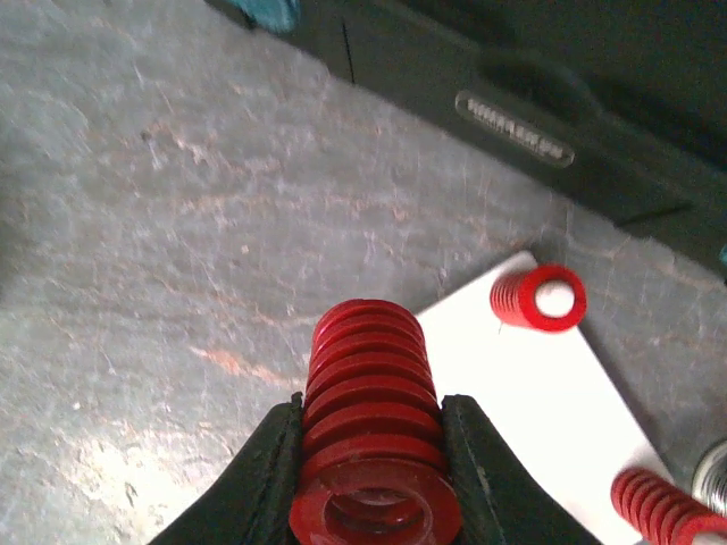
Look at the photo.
**Taking the smaller red spring seen at (x=539, y=298) as the reference, how far behind it is the white peg plate seen at (x=545, y=397) in depth, in inches? Tell me briefly.**
About 2.0 in.

**how much deeper in the frame is the spot at (x=60, y=476) than the large red spring seen at (x=369, y=397)
Use inches. Tell me briefly.**
6.3 in, approximately.

**What's the 3D distance the smaller red spring seen at (x=539, y=298) to the large red spring seen at (x=369, y=397), in inches? Tell me briefly.**
Somewhere around 4.6 in.

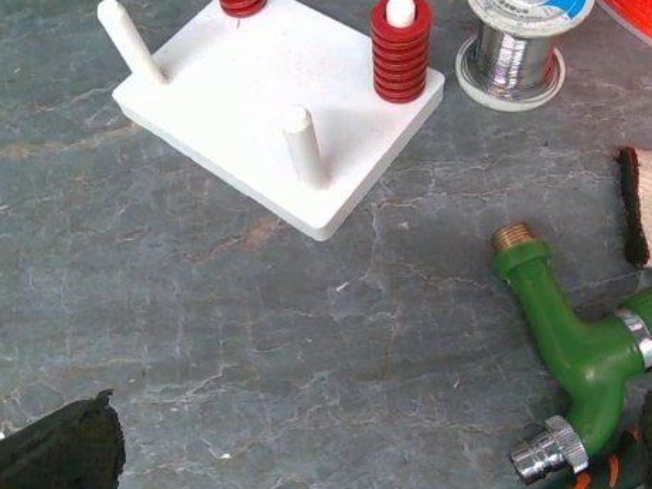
**What's the 3D distance the green hose nozzle seen at (x=591, y=348) to the spot at (x=381, y=36), in inches? Tell me briefly.**
Somewhere around 6.8 in.

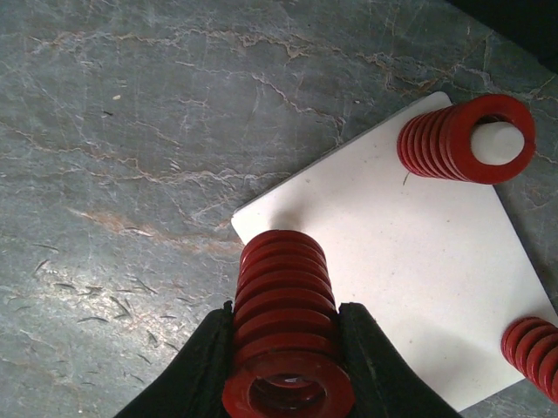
**What's the 3D distance the spot at (x=420, y=135) to the white base plate seen at (x=410, y=252), in inches? Tell me briefly.**
Somewhere around 2.5 in.

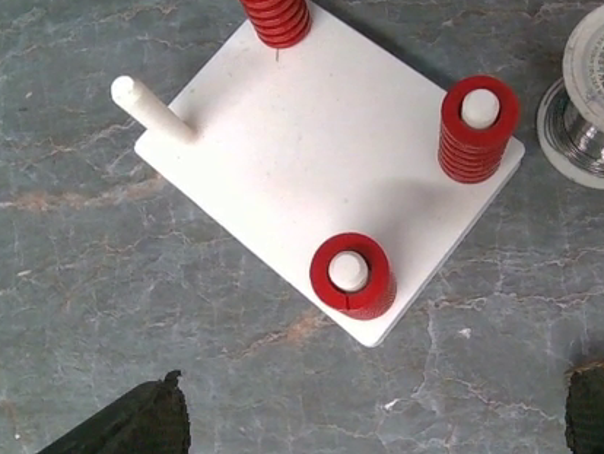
**What's the 3D distance the spot at (x=133, y=158) to the white base plate seen at (x=317, y=146), in inches? Tell me briefly.**
Somewhere around 4.1 in.

